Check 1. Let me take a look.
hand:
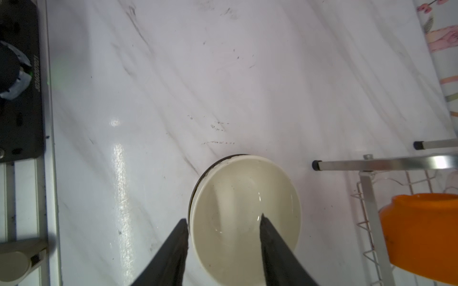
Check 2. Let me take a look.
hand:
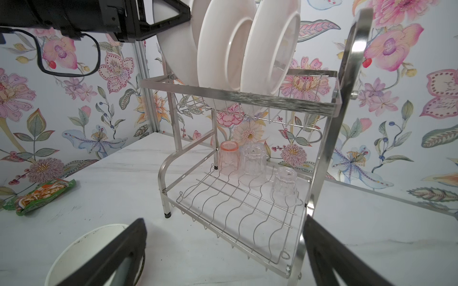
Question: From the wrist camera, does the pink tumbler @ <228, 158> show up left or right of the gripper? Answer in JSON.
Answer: {"answer": "right"}

